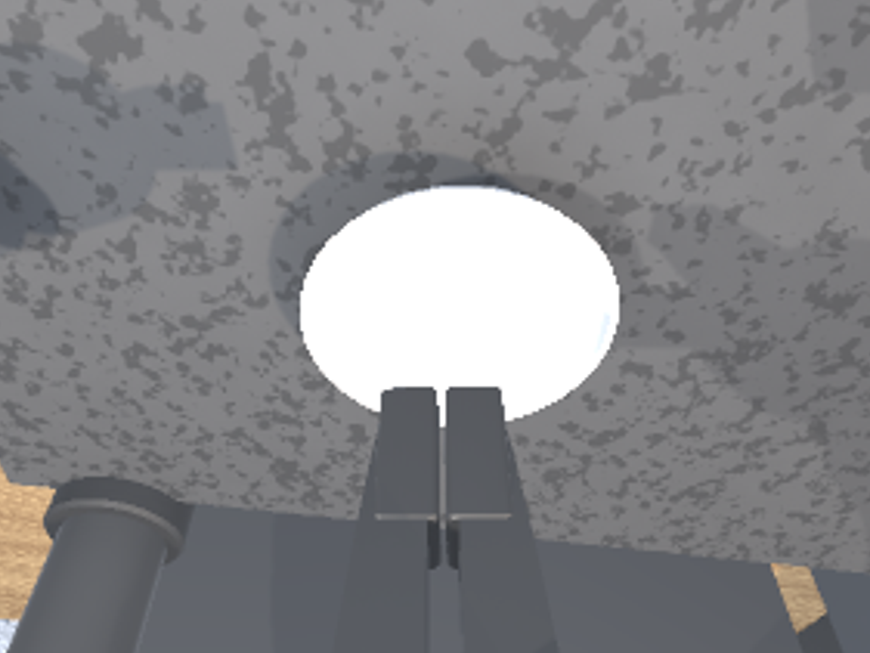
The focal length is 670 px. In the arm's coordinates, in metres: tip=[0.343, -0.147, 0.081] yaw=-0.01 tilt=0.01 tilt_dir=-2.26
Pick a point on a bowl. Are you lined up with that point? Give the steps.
Bowl: pixel (459, 298)
Spot straight below the gripper: (439, 23)
Error right in the image ≈ 0.008 m
Error up in the image ≈ -0.117 m
Image right, in the arm's axes = (cos(yaw), sin(yaw)) = (cos(-0.01), sin(-0.01)) = (1.000, -0.010)
Image up, in the arm's axes = (-sin(yaw), cos(yaw)) = (0.010, 1.000)
Move = error right * image right + error up * image up = 0.008 * (1.000, -0.010) + (-0.117) * (0.010, 1.000) = (0.007, -0.117) m
New position = tip + move = (0.343, -0.147) + (0.007, -0.117) = (0.350, -0.264) m
Length of the move = sqrt(0.007^2 + (-0.117)^2) = 0.117 m
Lined up (within 0.02 m)? 0.117 >= 0.02, so no
